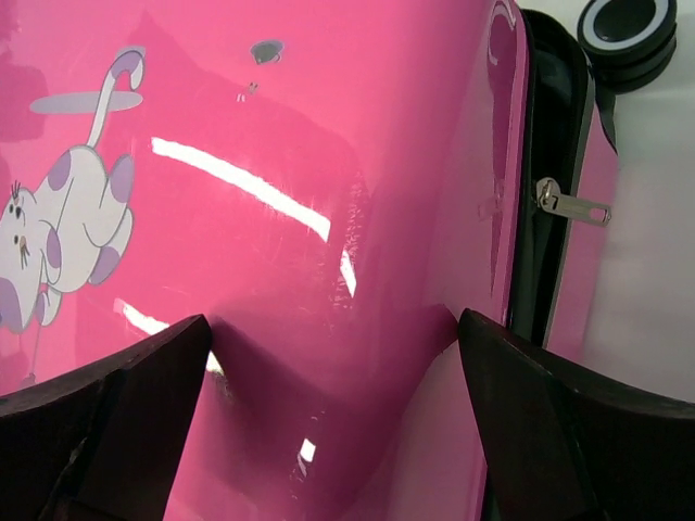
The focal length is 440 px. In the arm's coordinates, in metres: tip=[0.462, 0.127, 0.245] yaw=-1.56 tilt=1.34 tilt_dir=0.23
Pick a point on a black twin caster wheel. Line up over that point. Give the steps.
Black twin caster wheel: pixel (626, 35)
Where the gripper would land: (333, 319)
Offset right in the picture ≈ 0.095 m
Offset up in the picture ≈ 0.253 m
Picture right, in the arm's axes = (cos(yaw), sin(yaw)) = (cos(-1.56), sin(-1.56)) = (0.011, -1.000)
Picture up, in the arm's axes = (-sin(yaw), cos(yaw)) = (1.000, 0.011)
Move = offset right × picture right + offset up × picture up = 0.095 × (0.011, -1.000) + 0.253 × (1.000, 0.011) = (0.254, -0.092) m
Goal = tip + move = (0.462, 0.127) + (0.254, -0.092) = (0.716, 0.035) m
Distance to move = √(0.254² + (-0.092)²) = 0.270 m
Already lined up (within 0.02 m)? 0.270 ≥ 0.02, so no
